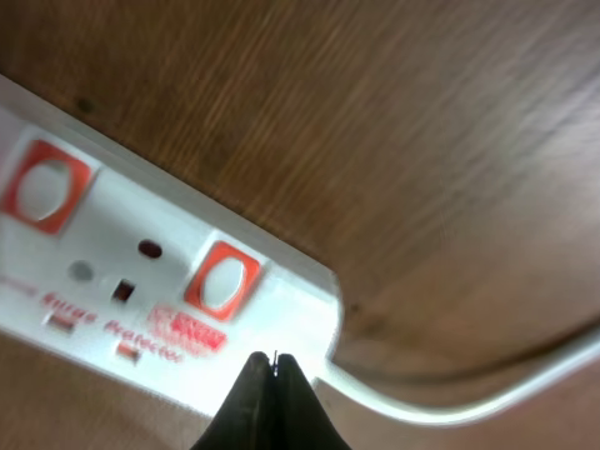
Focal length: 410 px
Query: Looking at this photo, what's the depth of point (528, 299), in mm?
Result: 163 mm
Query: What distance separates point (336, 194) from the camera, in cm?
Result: 13.6 cm
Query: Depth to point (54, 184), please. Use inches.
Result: 4.0 in
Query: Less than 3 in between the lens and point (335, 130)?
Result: no
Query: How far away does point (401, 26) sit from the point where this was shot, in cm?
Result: 11.5 cm
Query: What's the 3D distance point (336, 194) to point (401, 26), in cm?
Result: 5.3 cm
